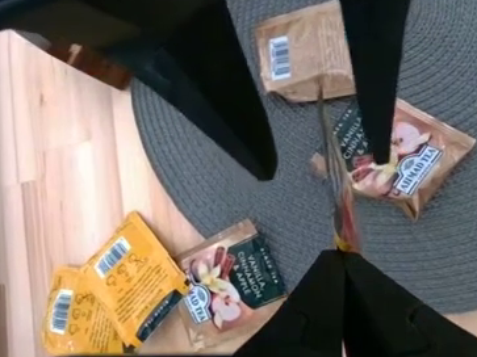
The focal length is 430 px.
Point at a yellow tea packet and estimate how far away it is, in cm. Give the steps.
Location: (134, 274)
Edge pixels: (101, 304), (168, 254)
Span in pixels = sqrt((168 - 101)**2 + (304 - 254)**2) = 84 px
Physical span ~ 5.9 cm
Depth = focal length * physical span / span in pixels = 430 * 5.9 / 84 = 30.2 cm
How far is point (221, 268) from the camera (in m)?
0.273
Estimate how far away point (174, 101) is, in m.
0.109
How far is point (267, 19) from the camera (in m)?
0.287
